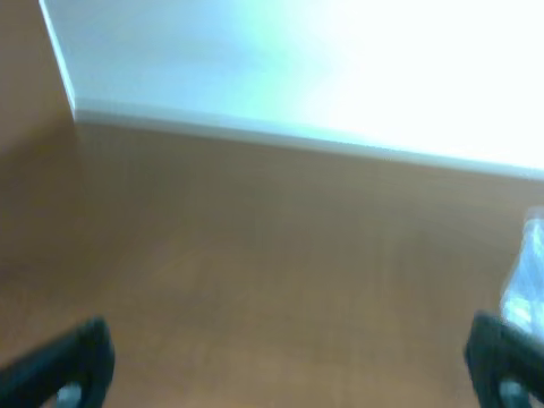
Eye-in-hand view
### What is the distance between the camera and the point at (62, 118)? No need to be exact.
It's roughly 67 cm from the lens.

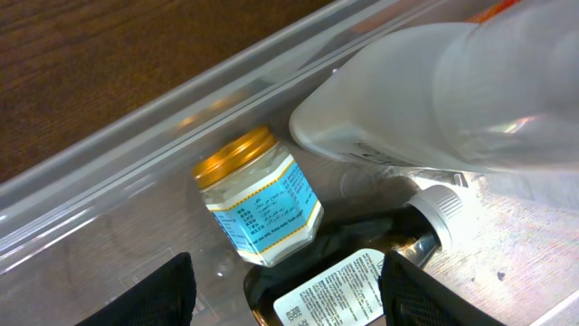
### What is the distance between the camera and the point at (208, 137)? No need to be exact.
It's roughly 15 cm from the lens.

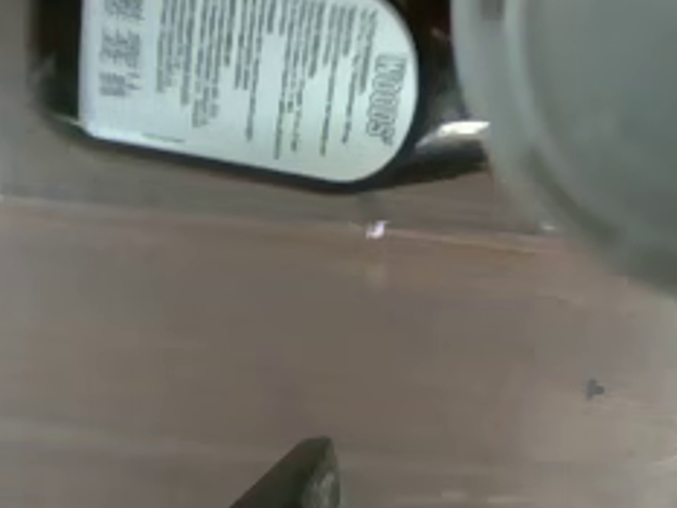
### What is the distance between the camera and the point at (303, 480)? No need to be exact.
It's roughly 9 cm from the lens.

